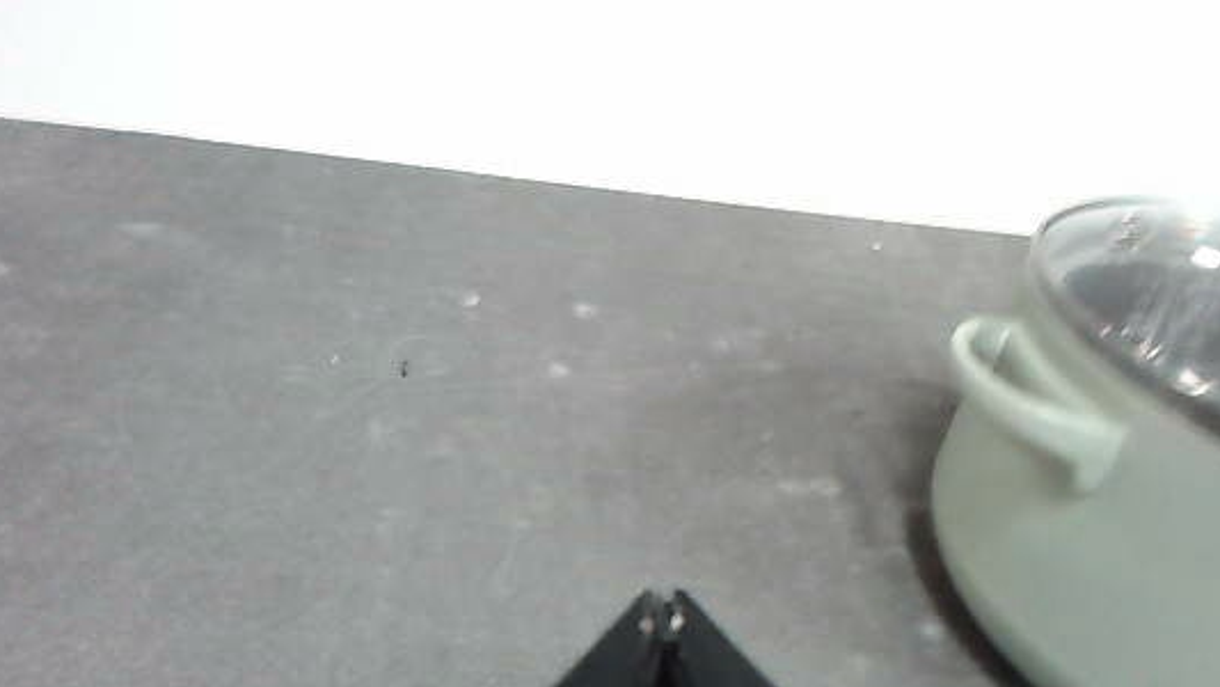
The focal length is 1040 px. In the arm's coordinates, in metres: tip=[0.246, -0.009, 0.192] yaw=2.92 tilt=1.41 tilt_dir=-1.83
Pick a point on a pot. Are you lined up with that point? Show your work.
Pot: pixel (1161, 555)
Spot straight below the gripper: below the picture
Error right in the picture: about 0.170 m
Error up in the picture: about 0.153 m
Picture right, in the arm's axes = (cos(yaw), sin(yaw)) = (cos(2.92), sin(2.92)) = (-0.976, 0.220)
Picture up, in the arm's axes = (-sin(yaw), cos(yaw)) = (-0.220, -0.976)
Move = error right * picture right + error up * picture up = 0.170 * (-0.976, 0.220) + 0.153 * (-0.220, -0.976) = (-0.200, -0.112) m
New position = tip + move = (0.246, -0.009) + (-0.200, -0.112) = (0.046, -0.121) m
Length of the move = sqrt((-0.200)^2 + (-0.112)^2) = 0.229 m
Lined up (within 0.02 m)? 0.229 >= 0.02, so no
